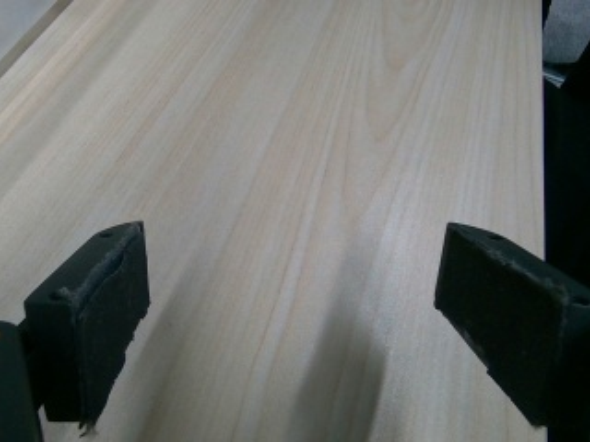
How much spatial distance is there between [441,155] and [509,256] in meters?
0.096

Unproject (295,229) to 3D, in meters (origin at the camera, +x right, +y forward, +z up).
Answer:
(0.000, 0.137, -0.003)

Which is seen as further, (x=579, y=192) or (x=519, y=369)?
(x=579, y=192)

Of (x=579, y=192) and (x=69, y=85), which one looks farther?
(x=579, y=192)

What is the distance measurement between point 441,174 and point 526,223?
3.6cm

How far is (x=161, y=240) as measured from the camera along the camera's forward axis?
12.5 centimetres

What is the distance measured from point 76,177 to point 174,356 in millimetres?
68

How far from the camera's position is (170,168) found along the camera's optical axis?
13.7cm

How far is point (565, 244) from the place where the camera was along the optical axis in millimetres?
243

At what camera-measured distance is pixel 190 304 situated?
0.387 ft

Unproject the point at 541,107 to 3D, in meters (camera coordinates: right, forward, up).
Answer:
(0.111, 0.192, 0.052)

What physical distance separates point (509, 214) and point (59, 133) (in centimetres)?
16.8

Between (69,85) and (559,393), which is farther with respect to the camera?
(69,85)

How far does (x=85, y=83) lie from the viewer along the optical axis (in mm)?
146

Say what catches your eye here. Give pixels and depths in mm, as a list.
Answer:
- pale wooden table [310, 139]: 156 mm

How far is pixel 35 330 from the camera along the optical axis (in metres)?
0.059

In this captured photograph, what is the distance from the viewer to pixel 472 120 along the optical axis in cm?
17.9

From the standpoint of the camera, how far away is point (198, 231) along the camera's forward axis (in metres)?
0.129
